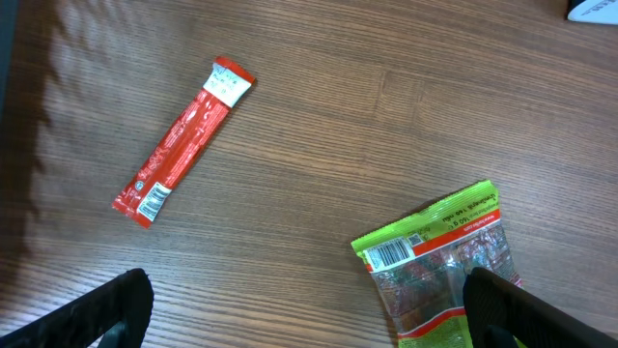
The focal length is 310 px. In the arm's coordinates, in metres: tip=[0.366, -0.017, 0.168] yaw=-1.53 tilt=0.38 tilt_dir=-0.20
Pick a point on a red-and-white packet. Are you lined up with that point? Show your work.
Red-and-white packet: at (138, 202)
Spot straight below the gripper: (288, 195)
Offset right in the image: about -0.122 m
Offset up in the image: about -0.004 m
Image right, in the arm's axes = (cos(yaw), sin(yaw)) = (cos(-1.53), sin(-1.53)) = (0.041, -0.999)
Image up, in the arm's axes = (-sin(yaw), cos(yaw)) = (0.999, 0.041)
Move = offset right * image right + offset up * image up = -0.122 * (0.041, -0.999) + (-0.004) * (0.999, 0.041) = (-0.009, 0.122) m
Target = tip + move = (0.366, -0.017) + (-0.009, 0.122) = (0.357, 0.105) m
Length of the move = sqrt((-0.009)^2 + 0.122^2) = 0.122 m
Lined up (within 0.02 m)? 0.122 >= 0.02, so no
